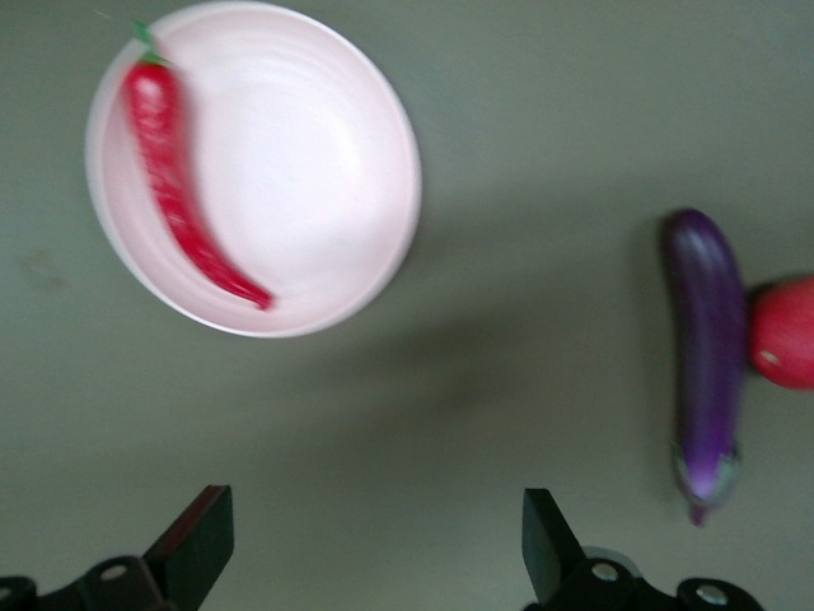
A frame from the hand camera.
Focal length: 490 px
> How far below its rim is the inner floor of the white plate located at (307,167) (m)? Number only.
0.021
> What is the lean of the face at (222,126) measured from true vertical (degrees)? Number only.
89
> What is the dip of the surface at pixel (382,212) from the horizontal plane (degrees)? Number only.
26
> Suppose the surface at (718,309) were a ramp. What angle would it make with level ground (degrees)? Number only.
18
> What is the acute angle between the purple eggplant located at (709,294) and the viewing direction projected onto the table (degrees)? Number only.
9
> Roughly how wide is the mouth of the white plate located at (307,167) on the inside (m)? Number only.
0.188
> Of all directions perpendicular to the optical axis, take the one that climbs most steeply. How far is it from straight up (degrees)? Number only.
76
